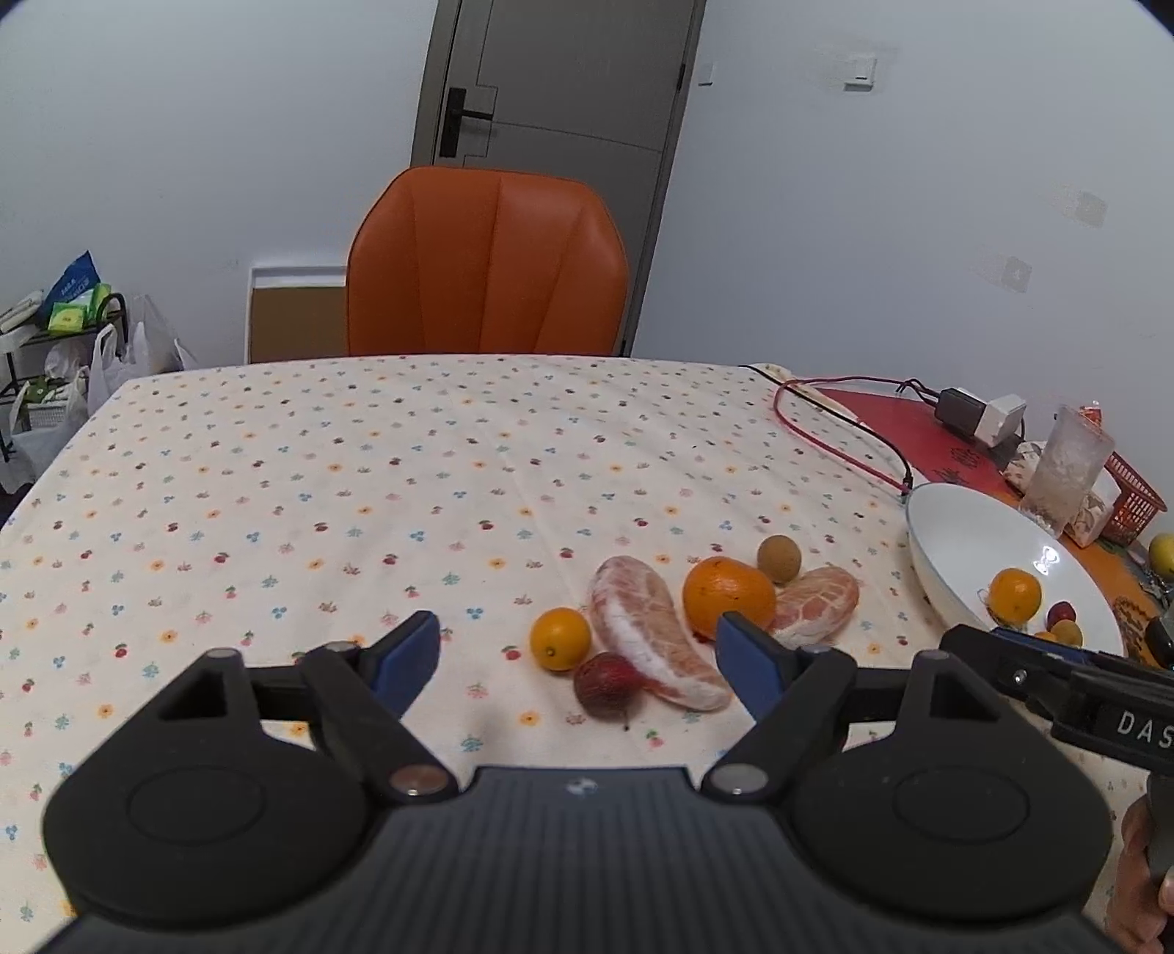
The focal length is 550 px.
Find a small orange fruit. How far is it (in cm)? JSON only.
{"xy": [719, 584], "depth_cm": 23.4}
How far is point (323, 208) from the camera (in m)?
1.43
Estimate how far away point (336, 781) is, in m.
0.06
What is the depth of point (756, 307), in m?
1.39
